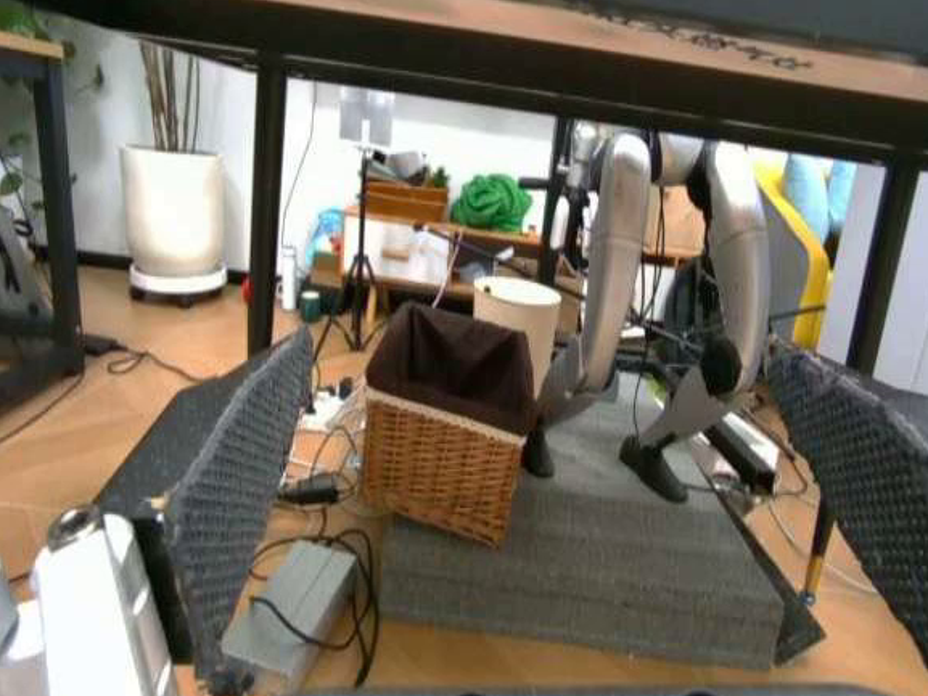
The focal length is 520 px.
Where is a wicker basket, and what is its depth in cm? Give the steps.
Location: (441, 470)
Edges: (366, 444), (512, 492)
Size in the image = √((512 - 366)² + (492 - 444)²) = 154 px
Physical size ≈ 28.6 cm
Distance = focal length × physical size / size in the image = 520 × 28.6 / 154 = 96.6 cm
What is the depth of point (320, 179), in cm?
254.0
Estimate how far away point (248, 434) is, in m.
0.088
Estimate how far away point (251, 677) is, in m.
0.817
